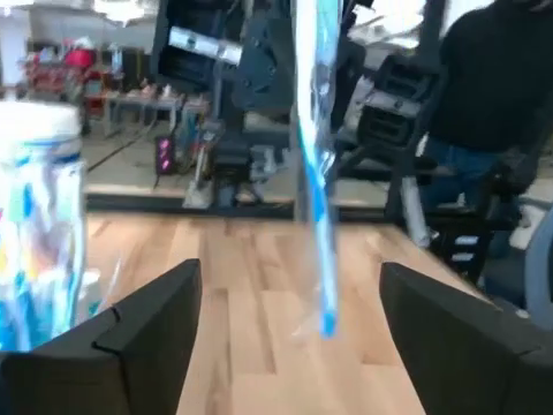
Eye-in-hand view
So how far away from us is the point at (471, 309) in this picture?
7.6 centimetres
What's the range from the camera to the point at (222, 325)?
40.9 centimetres
So how far is the point at (222, 325) from the point at (289, 208)?
37.1 centimetres
How far from the point at (432, 397) is the point at (229, 180)?
66.5 centimetres
